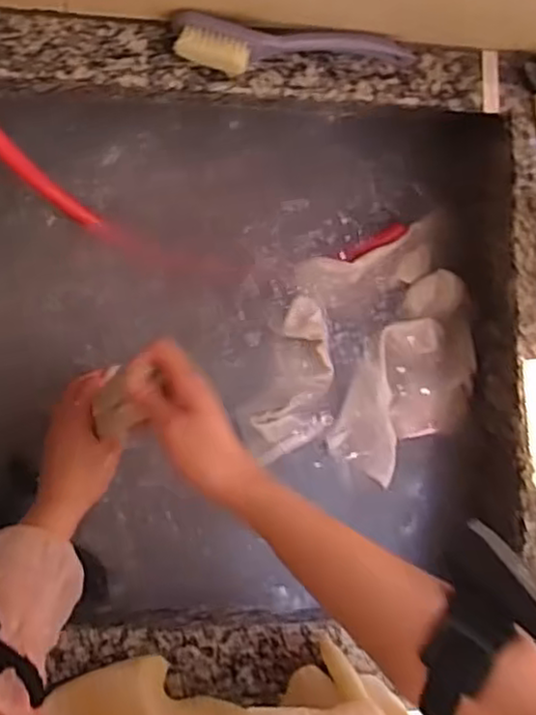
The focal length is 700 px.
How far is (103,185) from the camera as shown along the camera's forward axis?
685 millimetres

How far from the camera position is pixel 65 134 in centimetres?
68.1

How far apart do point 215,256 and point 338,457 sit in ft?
0.819

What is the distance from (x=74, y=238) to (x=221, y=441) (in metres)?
0.283

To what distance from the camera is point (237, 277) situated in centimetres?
73.5

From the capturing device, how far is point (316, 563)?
506 millimetres

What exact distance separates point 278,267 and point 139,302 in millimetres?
155

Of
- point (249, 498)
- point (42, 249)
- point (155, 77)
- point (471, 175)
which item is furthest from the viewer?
point (471, 175)

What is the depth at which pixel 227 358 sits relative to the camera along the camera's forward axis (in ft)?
2.431

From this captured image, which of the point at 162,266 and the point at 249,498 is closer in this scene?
the point at 249,498

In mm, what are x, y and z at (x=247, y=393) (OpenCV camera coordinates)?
(-25, 36, 750)

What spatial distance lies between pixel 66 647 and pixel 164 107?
0.524m

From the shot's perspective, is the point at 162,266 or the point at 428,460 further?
the point at 428,460

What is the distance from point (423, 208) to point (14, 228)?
1.456 feet

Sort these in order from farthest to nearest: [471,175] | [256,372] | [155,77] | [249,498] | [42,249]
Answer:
[471,175] > [256,372] > [42,249] > [155,77] > [249,498]

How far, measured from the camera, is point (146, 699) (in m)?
0.517

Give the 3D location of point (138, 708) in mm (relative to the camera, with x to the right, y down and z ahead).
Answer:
(-92, 239, 499)

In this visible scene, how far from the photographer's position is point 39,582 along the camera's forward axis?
482 mm

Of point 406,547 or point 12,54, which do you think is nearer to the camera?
point 12,54

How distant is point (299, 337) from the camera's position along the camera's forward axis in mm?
760

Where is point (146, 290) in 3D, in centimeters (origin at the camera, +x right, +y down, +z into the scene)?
(-12.7, -7.1, 70.7)

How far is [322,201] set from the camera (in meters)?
0.752

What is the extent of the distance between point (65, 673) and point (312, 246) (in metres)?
0.471
